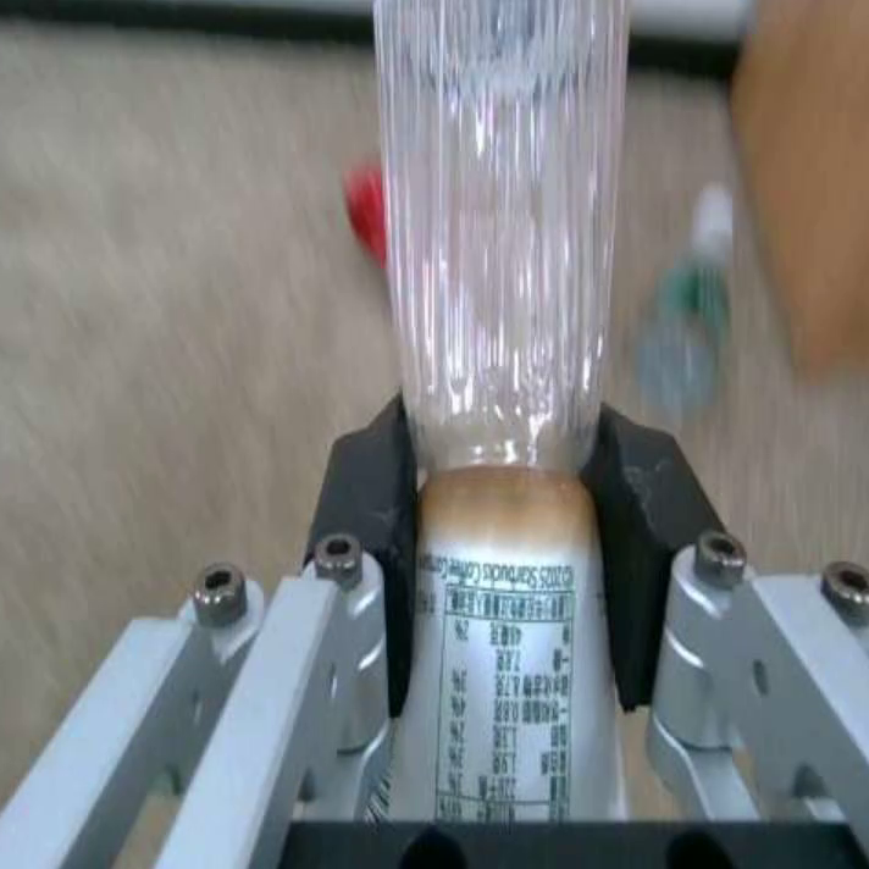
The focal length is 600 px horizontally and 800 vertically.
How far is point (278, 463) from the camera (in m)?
0.424
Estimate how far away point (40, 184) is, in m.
0.560
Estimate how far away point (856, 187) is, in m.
0.418
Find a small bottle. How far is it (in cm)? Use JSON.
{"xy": [685, 328], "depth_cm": 44.5}
